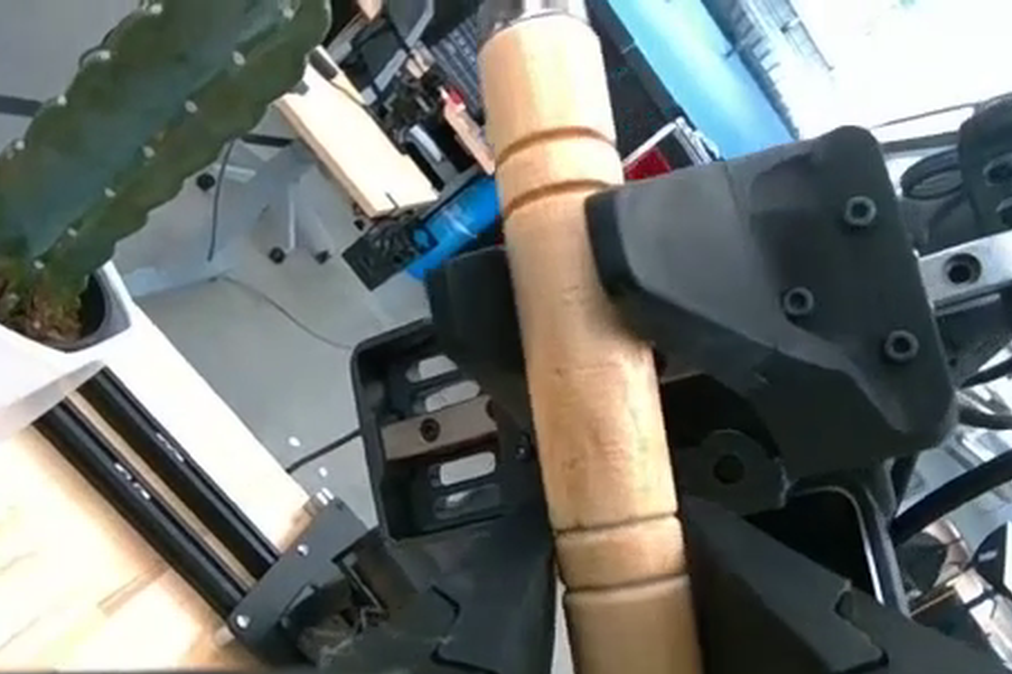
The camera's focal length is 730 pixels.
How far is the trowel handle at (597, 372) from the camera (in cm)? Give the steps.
Actual span: about 1.6 cm
Edge pixels: (527, 384), (653, 363)
Apparent span = sqrt((653 - 527)^2 + (384 - 363)^2) = 128 px
Depth = focal length * actual span / apparent span = 730 * 1.6 / 128 = 9.1 cm
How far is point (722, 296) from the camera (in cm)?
9.7
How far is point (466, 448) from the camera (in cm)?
18.6
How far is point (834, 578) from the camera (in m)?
0.076
